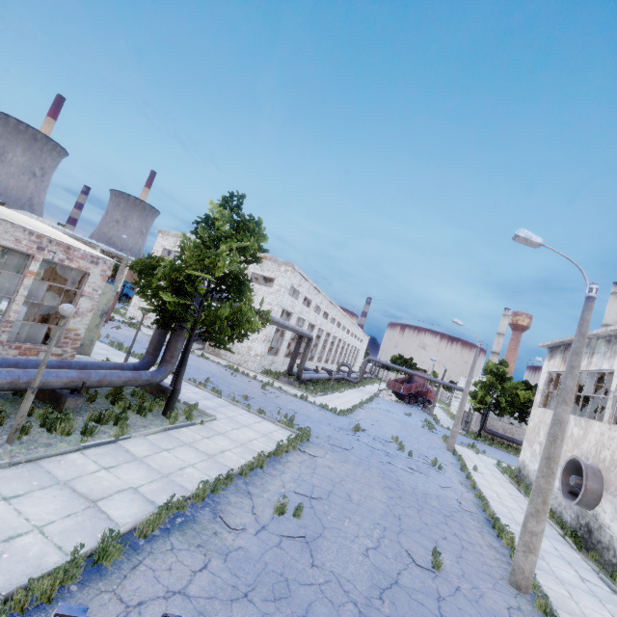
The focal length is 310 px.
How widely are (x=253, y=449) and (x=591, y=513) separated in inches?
588

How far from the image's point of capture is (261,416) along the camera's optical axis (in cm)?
1599

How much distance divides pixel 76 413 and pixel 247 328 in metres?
5.95

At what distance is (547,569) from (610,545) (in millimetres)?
4137

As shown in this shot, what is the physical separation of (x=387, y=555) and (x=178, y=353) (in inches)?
405

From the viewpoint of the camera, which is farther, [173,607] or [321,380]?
[321,380]

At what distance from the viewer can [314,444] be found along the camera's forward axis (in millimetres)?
14641

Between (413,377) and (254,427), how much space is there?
46.9 meters

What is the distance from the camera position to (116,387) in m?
11.0

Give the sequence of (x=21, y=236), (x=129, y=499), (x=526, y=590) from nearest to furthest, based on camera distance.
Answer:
(x=129, y=499), (x=526, y=590), (x=21, y=236)

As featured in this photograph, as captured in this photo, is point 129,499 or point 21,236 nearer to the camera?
point 129,499

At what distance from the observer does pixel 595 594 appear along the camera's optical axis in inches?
380

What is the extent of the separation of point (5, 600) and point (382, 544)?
782cm

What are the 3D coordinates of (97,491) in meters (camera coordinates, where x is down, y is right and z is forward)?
(3.92, -4.52, 6.62)

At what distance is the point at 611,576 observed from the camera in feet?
36.7

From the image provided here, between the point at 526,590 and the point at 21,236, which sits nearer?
the point at 526,590

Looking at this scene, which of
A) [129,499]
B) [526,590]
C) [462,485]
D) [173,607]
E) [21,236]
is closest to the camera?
[173,607]

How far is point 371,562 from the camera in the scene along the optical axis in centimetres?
746

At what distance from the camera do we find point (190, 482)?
8.17 metres

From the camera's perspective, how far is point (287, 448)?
40.7 feet

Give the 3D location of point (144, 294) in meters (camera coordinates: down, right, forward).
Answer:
(-0.52, -6.11, 11.46)

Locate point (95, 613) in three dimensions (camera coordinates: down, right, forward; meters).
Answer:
(4.26, -2.97, 4.30)

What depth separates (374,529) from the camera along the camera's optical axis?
29.4 ft
